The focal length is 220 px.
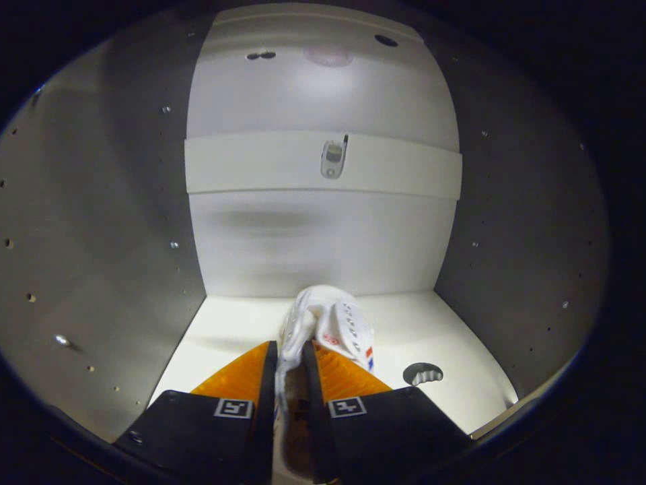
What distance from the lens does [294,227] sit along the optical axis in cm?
24.8

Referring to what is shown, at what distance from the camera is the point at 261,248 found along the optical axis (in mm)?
253

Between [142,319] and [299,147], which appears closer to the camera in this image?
[142,319]

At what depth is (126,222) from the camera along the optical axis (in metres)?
0.11

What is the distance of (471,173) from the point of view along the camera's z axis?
0.737 feet

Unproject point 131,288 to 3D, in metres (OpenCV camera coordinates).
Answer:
(-0.140, 0.038, 0.114)

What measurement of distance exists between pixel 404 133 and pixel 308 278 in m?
0.24

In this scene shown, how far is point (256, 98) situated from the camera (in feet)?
0.60

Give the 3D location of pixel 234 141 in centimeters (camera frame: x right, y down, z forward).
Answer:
(-9.0, -12.5, 20.0)

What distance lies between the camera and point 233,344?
18.6 cm

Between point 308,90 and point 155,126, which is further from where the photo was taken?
point 308,90

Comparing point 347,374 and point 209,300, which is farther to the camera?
point 209,300

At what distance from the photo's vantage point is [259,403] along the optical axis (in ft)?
0.21

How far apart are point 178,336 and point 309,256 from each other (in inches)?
7.29

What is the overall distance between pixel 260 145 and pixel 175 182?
101 millimetres

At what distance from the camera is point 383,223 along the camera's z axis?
10.26 inches

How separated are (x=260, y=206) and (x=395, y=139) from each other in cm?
17.9

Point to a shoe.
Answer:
(331, 323)
